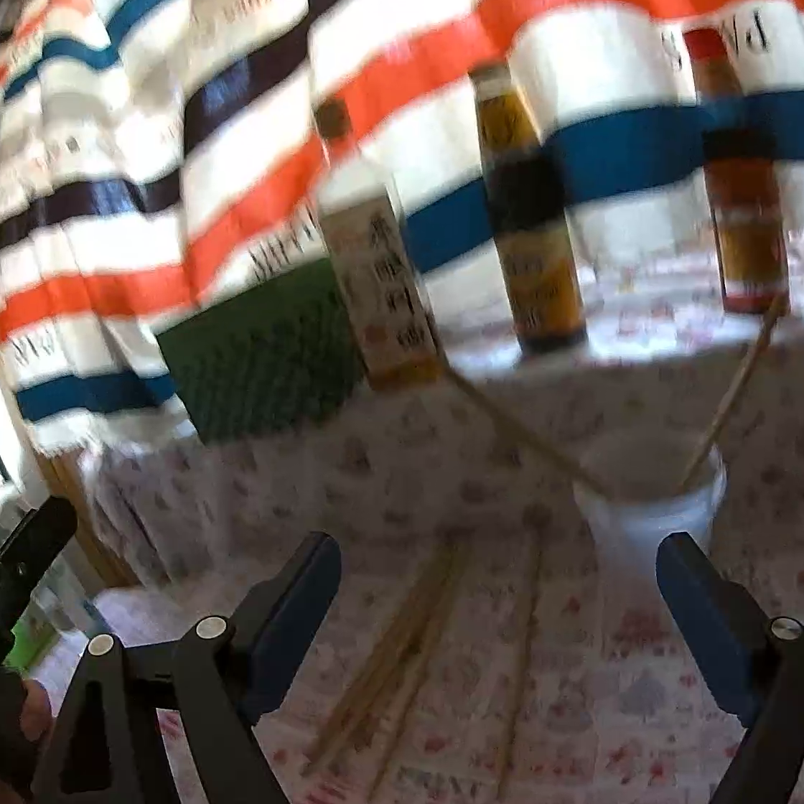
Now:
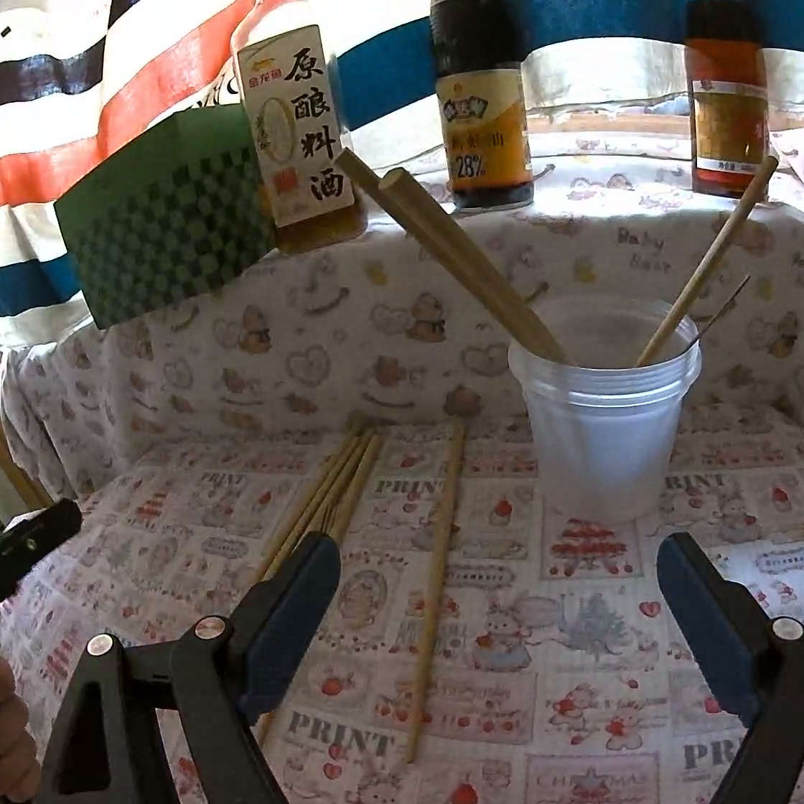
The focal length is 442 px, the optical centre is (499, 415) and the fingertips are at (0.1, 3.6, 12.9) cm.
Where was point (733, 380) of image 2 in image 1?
[767, 478]
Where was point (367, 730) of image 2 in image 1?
[462, 777]
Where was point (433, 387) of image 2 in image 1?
[512, 505]
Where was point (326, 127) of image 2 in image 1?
[405, 285]
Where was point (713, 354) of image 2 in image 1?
[748, 458]
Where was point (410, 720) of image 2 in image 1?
[497, 769]
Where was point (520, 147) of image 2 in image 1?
[572, 294]
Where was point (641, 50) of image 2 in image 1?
[665, 197]
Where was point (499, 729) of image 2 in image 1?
[566, 774]
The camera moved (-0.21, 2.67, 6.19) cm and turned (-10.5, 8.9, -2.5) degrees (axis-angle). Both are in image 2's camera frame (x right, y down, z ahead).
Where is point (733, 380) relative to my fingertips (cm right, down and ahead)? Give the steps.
In image 1: (767, 478)
Lens distortion: too large to triangulate
Estimated depth ~ 30.2 cm
Right of the camera ~ 17.8 cm
Down from the camera ~ -2.7 cm
From the fingertips = (right, down, depth) - fingertips = (17.8, -2.7, 30.2) - (0.1, 3.6, 12.9) = (17.7, -6.3, 17.3) cm
Between the fingers? no
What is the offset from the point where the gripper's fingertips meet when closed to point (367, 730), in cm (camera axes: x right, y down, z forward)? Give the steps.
In image 1: (462, 777)
Lens distortion: too large to triangulate
Estimated depth ~ 15.2 cm
Right of the camera ~ -5.8 cm
Down from the camera ~ 13.9 cm
From the fingertips = (right, down, depth) - fingertips = (-5.8, 13.9, 15.2) - (0.1, 3.6, 12.9) = (-5.9, 10.3, 2.3) cm
Between the fingers? no
